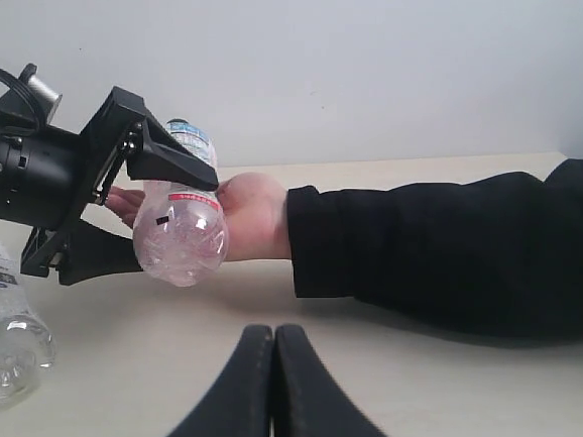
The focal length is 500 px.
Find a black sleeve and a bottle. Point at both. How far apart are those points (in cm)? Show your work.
Black sleeve: pixel (490, 256), depth ≈ 34.2 cm
Bottle: pixel (2, 343), depth ≈ 33.3 cm
Difference across the image ≈ 33.3 cm
Depth difference = 34.2 - 33.3 = 0.9 cm
Distance = √(difference across the image² + depth difference²) = √(33.3² + 0.9²) = 33.3 cm
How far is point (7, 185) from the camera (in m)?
0.283
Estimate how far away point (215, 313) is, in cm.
43.2
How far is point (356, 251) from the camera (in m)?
0.367
